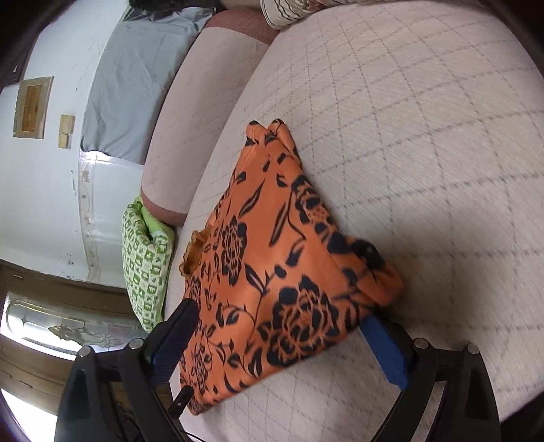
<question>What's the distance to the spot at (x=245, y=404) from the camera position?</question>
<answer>Roughly 19.5 centimetres.</answer>
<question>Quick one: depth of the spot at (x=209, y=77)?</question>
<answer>I'd estimate 45.1 centimetres.</answer>
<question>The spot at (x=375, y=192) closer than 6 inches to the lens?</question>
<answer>yes</answer>
